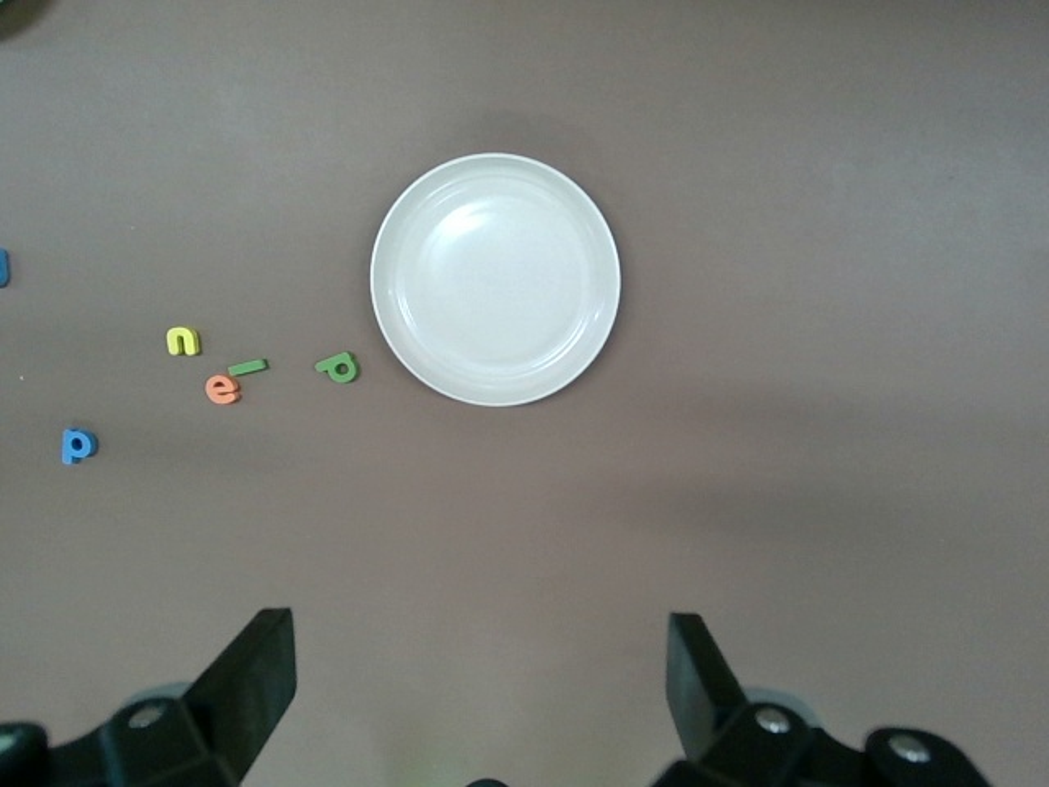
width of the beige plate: 20 cm
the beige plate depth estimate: 52 cm
